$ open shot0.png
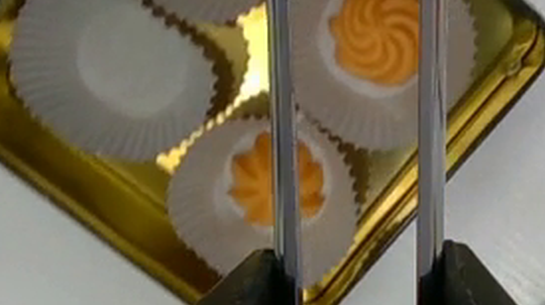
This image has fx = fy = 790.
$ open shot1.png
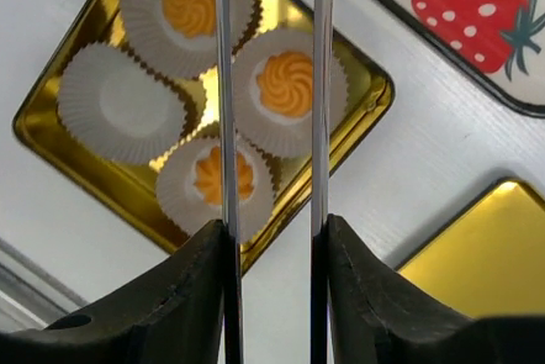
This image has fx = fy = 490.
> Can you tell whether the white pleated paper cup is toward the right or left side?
left
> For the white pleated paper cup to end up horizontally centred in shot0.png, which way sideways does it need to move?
right
